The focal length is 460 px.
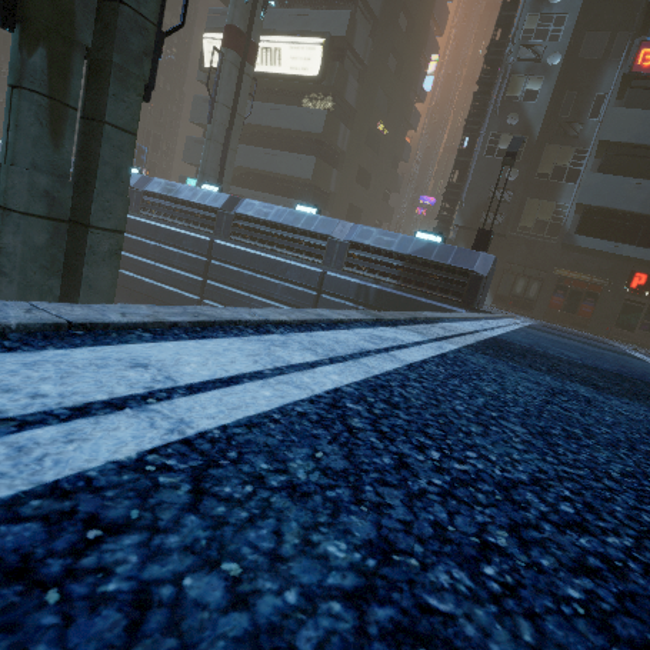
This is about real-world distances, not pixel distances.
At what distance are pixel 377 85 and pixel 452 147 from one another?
32177 millimetres

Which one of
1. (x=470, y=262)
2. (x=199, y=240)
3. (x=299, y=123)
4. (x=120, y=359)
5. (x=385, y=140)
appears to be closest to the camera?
(x=120, y=359)

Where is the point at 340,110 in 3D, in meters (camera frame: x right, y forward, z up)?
(1.15, 34.00, 15.21)

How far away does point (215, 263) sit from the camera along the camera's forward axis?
21.4 m

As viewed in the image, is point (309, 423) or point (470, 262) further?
point (470, 262)

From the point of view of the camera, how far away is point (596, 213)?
2315 cm

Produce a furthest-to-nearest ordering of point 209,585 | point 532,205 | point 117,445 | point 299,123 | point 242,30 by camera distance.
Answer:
point 299,123, point 532,205, point 242,30, point 117,445, point 209,585

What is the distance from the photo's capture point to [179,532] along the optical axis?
0.71m

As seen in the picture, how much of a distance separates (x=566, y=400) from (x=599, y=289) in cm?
2671

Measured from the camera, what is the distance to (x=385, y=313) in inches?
199

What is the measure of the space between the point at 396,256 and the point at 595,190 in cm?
1217

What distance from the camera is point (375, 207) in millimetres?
42958

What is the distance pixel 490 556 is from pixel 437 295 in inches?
666

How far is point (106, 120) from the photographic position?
26.7 ft

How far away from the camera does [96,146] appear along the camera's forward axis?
8.20 m

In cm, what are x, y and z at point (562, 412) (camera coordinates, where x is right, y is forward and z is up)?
(126, 239, -47)

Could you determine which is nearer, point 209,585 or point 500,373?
point 209,585

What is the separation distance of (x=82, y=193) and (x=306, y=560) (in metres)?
9.13

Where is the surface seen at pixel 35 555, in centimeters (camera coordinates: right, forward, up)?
(-39, 59, -31)

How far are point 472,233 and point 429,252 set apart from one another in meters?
12.2

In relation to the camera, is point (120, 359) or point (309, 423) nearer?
point (309, 423)

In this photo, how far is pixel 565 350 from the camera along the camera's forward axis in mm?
6973

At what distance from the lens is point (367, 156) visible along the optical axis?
127 ft
